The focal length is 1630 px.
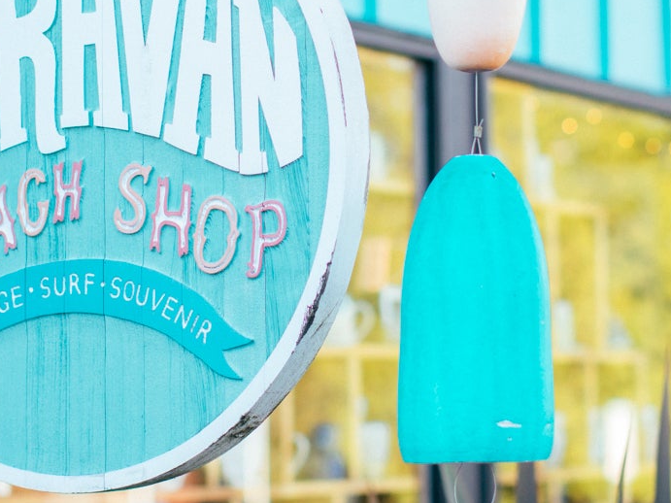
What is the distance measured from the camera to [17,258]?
5.18 ft

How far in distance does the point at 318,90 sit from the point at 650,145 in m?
3.57

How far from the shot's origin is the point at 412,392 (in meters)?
1.50

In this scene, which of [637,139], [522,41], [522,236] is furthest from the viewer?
[637,139]

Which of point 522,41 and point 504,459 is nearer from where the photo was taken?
point 504,459

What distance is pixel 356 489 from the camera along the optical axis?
391 centimetres

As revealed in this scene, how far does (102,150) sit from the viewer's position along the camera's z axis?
1.55 m

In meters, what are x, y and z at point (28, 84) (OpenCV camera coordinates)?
(-0.30, -0.16, 1.59)

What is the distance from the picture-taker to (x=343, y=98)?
1436mm

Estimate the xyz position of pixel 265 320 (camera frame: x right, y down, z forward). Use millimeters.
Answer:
(-62, 61, 1454)

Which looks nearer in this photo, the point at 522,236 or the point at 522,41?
the point at 522,236

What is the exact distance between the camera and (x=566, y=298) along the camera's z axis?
16.3 feet

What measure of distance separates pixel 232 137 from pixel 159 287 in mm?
156

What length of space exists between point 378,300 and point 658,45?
1145mm

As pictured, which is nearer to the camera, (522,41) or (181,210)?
(181,210)

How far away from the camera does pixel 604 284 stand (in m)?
5.05

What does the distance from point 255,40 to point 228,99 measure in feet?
0.20

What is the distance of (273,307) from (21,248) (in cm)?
28

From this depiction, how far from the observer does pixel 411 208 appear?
3919 millimetres

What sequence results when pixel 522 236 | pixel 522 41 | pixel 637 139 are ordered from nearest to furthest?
pixel 522 236
pixel 522 41
pixel 637 139

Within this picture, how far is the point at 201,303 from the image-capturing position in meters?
1.49

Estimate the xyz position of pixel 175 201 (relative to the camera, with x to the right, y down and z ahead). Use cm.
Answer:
(-15, -5, 152)

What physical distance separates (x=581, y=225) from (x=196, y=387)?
3571 millimetres
